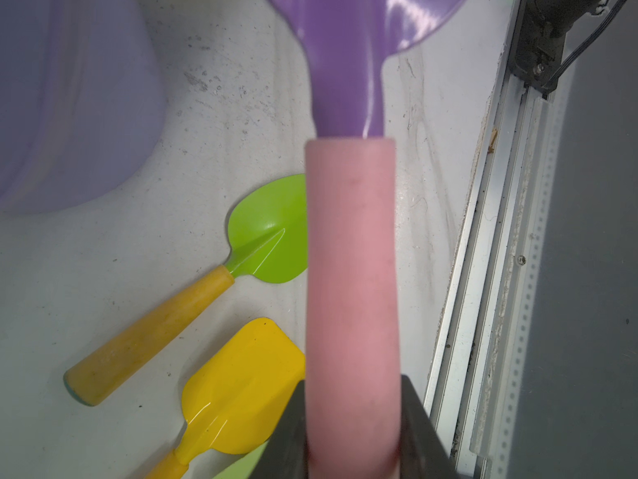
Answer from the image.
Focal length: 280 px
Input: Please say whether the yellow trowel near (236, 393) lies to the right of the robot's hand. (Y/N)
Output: N
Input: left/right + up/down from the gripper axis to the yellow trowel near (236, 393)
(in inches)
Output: 2.9 inches to the left, then 4.2 inches down
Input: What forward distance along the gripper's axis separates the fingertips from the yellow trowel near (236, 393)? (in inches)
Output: around 2.8 inches
